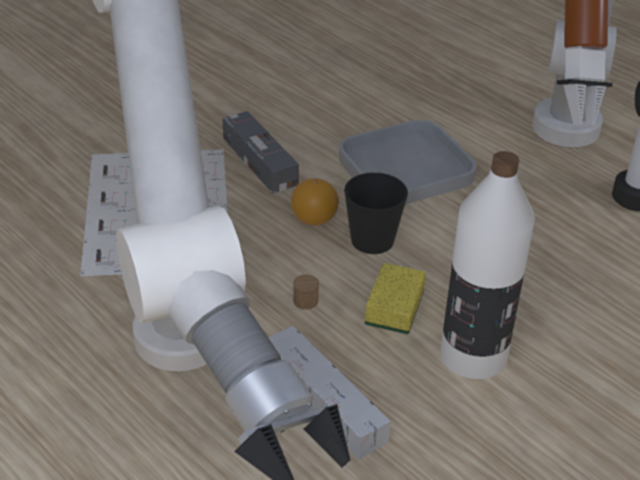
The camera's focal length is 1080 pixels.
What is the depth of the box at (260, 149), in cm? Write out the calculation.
Physical size ≈ 5.7 cm
Opposite edges: (246, 163), (273, 139)
Size in pixels = √((273 − 246)² + (163 − 139)²) = 36 px
Distance = focal length × physical size / size in pixels = 1080 × 5.7 / 36 = 171.0 cm
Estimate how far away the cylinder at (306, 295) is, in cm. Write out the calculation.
Physical size ≈ 4.7 cm
Opposite edges: (306, 274), (306, 309)
Size in pixels = 309 − 274 = 35 px
Distance = focal length × physical size / size in pixels = 1080 × 4.7 / 35 = 145.0 cm
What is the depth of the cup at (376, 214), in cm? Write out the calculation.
Physical size ≈ 11.8 cm
Opposite edges: (376, 172), (376, 253)
Size in pixels = 253 − 172 = 81 px
Distance = focal length × physical size / size in pixels = 1080 × 11.8 / 81 = 157.3 cm
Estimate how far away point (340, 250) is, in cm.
157.0
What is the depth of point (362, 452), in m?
1.269
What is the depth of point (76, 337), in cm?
141.8
